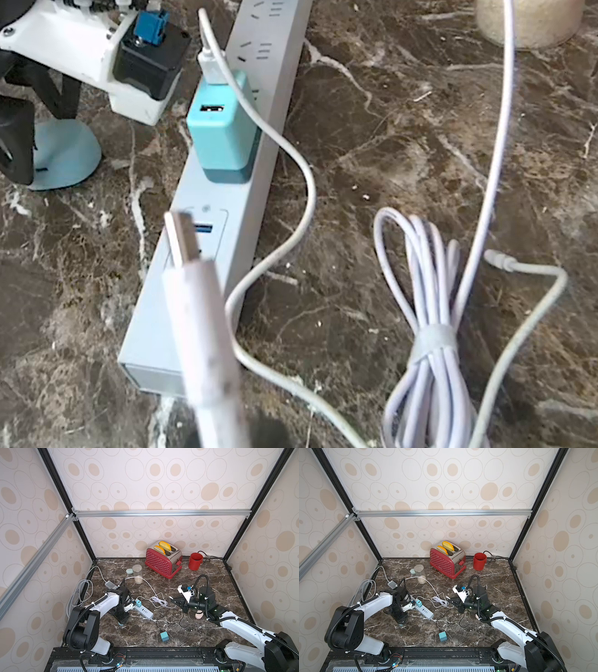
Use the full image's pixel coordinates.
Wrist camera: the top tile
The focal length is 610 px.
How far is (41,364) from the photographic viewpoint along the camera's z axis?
32.9 cm

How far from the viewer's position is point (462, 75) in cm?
39.2

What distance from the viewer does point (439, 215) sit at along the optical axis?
1.114 feet

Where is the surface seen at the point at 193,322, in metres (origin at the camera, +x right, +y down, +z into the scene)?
(-0.014, 0.011, 0.081)

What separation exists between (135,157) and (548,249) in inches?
9.80

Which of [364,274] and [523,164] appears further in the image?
[523,164]

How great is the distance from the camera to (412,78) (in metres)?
0.398

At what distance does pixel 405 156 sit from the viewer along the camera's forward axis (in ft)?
1.196

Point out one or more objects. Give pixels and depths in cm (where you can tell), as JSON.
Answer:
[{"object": "white cable", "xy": [196, 322]}, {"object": "grey power strip", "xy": [217, 181], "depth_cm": 33.2}]

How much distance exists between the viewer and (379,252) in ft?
1.087

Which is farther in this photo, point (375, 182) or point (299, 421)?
point (375, 182)

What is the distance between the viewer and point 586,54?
1.262 feet

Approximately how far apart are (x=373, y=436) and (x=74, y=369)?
153mm

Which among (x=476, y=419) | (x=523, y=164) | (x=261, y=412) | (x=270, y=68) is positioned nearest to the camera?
(x=476, y=419)

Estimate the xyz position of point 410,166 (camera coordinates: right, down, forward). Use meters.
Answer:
(0.063, -0.033, 0.361)

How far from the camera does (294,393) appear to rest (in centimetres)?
29.9

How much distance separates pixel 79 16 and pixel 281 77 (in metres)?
0.138

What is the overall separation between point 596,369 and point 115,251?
0.247 metres
